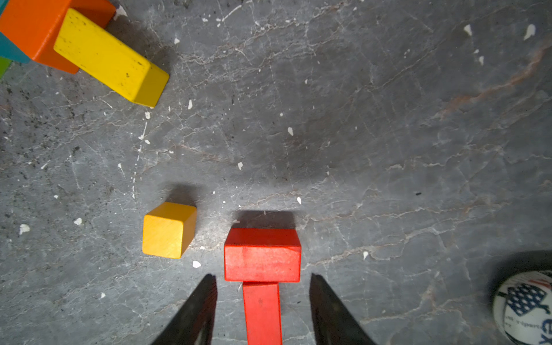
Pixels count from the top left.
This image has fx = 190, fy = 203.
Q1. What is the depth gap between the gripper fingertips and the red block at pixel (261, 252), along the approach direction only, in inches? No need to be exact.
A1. Around 2 in forward.

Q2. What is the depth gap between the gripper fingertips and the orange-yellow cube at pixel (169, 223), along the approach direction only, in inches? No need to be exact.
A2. Around 2 in forward.

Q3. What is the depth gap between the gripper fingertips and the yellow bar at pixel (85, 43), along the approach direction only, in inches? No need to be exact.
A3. Around 3 in forward.

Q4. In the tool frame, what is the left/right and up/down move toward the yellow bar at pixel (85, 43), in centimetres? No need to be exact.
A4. Shift 12 cm to the left and 10 cm up.

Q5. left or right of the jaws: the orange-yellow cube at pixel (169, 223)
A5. Pretty sure it's left.

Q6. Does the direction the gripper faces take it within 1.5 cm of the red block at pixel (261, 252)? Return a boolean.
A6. false

